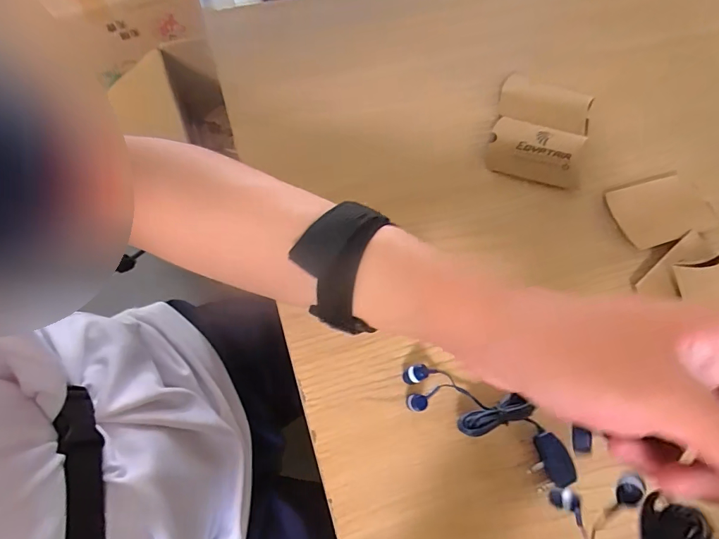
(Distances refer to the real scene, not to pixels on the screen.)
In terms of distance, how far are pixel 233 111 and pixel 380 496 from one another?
0.346 metres

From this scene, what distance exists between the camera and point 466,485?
28.0cm

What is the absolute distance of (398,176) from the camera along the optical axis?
1.275ft

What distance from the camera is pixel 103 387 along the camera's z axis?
37.6 cm

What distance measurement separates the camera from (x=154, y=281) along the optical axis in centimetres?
57.6

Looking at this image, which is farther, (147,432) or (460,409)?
(147,432)

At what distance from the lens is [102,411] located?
1.194ft

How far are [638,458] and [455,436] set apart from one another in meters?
0.131

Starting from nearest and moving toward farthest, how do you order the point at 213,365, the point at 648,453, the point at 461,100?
the point at 648,453, the point at 461,100, the point at 213,365

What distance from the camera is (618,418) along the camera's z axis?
5.79 inches

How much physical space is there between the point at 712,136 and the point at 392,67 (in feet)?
1.069

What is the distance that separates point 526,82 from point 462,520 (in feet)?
1.272

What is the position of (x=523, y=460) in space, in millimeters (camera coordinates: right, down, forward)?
(114, 133, 288)

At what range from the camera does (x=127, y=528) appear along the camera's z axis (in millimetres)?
333

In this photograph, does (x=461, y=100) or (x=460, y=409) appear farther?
(x=461, y=100)

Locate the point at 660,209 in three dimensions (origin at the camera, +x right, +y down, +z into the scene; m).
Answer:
(0.267, -0.053, 0.366)

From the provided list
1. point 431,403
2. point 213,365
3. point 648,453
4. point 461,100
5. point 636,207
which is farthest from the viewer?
point 213,365

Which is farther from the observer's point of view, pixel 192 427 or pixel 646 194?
pixel 192 427

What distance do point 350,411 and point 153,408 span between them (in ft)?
0.731

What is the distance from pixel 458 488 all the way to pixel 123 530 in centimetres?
26.9

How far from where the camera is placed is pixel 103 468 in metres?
0.337

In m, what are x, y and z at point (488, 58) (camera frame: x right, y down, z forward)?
(0.135, -0.221, 0.433)

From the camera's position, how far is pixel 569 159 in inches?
14.60
